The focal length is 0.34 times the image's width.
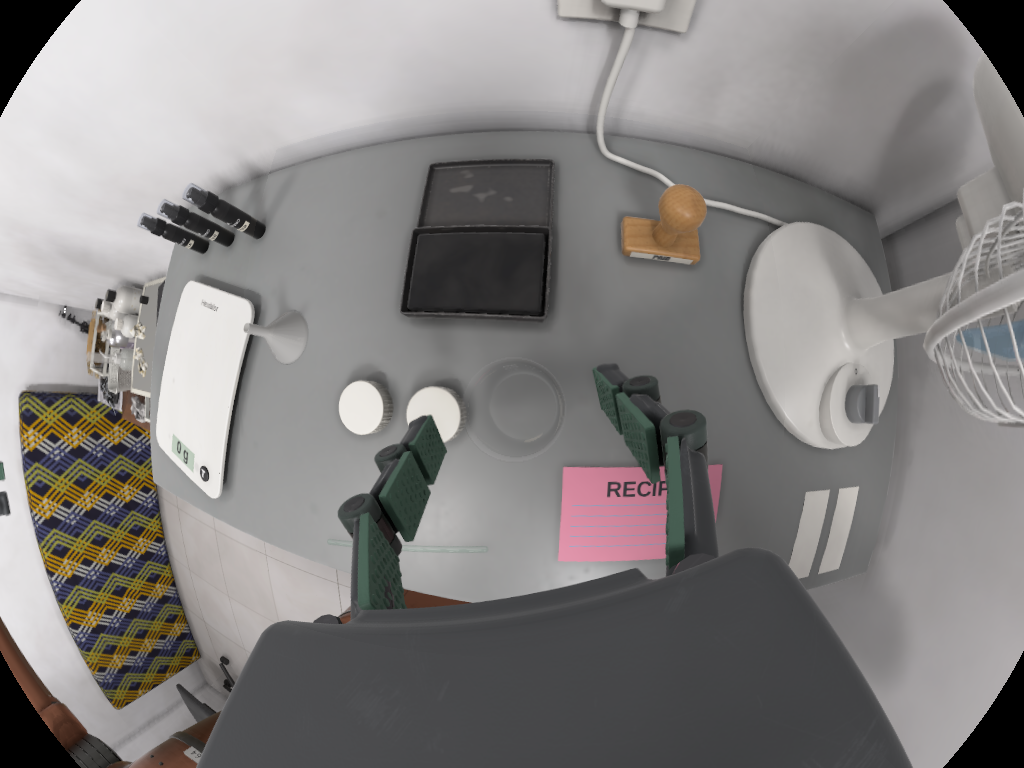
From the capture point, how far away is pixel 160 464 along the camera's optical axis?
0.302 meters

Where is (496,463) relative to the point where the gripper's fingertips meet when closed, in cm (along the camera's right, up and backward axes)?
(-1.4, -3.8, -8.3)

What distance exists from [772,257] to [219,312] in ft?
1.729

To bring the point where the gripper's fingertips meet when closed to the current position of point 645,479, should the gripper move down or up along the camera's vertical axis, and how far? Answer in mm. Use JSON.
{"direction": "down", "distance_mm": 50}

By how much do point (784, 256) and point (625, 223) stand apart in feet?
0.470

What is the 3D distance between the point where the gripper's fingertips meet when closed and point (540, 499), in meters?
0.104

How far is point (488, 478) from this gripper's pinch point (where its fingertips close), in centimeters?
9.9

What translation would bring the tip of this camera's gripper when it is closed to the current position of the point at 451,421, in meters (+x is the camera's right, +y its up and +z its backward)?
(-0.044, -0.006, -0.070)

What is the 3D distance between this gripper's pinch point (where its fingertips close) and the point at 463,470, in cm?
10.4

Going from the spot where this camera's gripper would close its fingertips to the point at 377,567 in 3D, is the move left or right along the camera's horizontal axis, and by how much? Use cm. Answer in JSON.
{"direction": "left", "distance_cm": 4.2}

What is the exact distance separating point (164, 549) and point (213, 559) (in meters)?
0.610

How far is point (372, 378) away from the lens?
0.871 ft

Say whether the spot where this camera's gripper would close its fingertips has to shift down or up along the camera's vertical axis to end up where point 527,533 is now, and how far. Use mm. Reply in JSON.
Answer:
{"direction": "down", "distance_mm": 93}

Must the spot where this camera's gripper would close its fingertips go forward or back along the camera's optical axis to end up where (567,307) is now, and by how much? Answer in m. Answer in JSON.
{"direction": "forward", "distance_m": 0.082}

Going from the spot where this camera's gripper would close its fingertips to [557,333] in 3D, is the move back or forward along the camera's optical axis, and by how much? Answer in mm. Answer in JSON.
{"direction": "forward", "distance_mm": 82}

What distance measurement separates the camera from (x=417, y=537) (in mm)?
257

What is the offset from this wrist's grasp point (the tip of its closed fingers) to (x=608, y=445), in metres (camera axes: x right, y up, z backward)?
(0.068, -0.025, -0.075)

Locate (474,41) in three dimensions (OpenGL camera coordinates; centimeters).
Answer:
(-2.6, 24.2, -16.0)

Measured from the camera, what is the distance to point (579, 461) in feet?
0.807

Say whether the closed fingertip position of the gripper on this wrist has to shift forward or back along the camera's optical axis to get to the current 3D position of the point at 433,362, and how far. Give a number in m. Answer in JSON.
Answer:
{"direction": "forward", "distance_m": 0.091}
